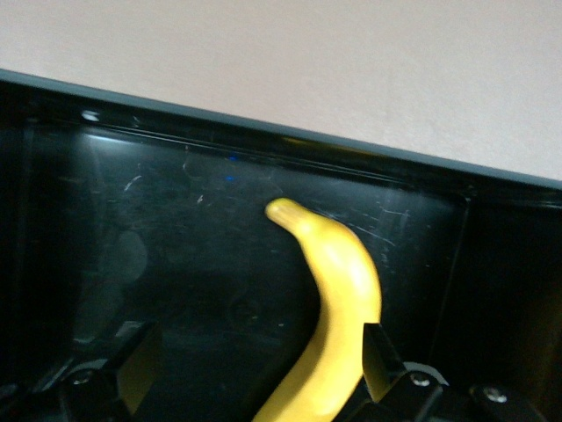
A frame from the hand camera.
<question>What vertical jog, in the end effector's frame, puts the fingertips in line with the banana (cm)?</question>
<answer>About 5.3 cm down.</answer>
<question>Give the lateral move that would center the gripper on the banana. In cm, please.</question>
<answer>3.0 cm to the right, roughly.</answer>
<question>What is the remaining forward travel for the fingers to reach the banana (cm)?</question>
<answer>Roughly 4.5 cm ahead of the tips.</answer>
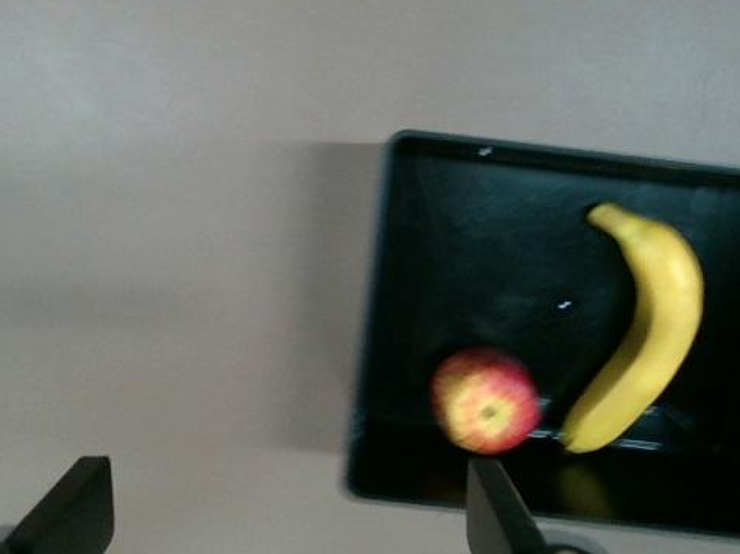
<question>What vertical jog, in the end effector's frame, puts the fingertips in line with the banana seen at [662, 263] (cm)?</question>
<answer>About 3.9 cm up.</answer>
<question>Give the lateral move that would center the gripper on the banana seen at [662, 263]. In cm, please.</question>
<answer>24.7 cm to the right, roughly.</answer>
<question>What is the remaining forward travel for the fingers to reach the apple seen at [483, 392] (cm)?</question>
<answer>Roughly 24.9 cm ahead of the tips.</answer>
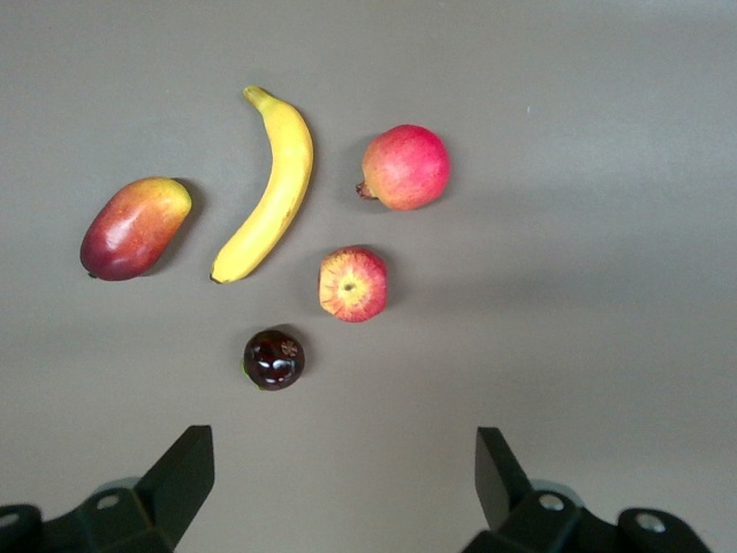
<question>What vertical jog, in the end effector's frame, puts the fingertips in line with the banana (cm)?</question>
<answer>About 8.5 cm up.</answer>
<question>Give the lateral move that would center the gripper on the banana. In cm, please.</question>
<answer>9.5 cm to the left, roughly.</answer>
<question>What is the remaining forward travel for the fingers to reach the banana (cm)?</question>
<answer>Roughly 26.2 cm ahead of the tips.</answer>
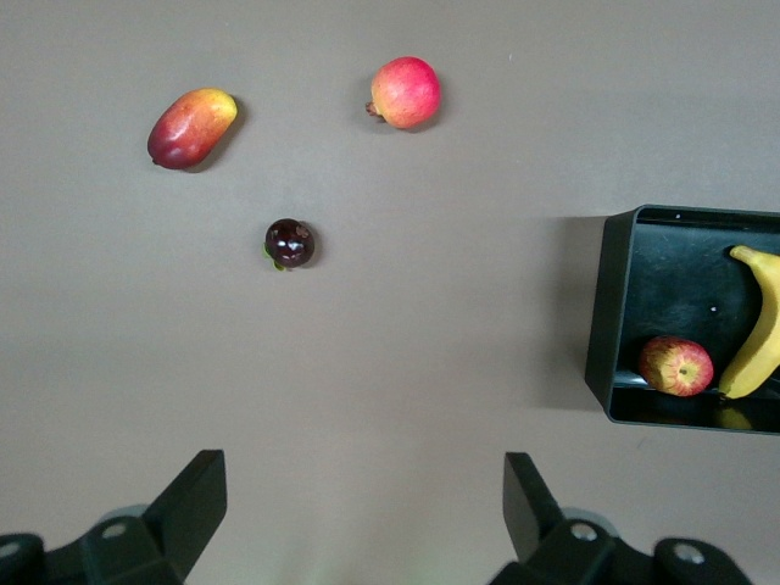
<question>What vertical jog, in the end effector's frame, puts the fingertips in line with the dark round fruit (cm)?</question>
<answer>About 9.8 cm up.</answer>
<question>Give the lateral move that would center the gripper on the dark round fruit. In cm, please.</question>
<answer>11.7 cm to the left, roughly.</answer>
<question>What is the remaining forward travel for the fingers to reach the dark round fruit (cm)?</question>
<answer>Roughly 41.3 cm ahead of the tips.</answer>
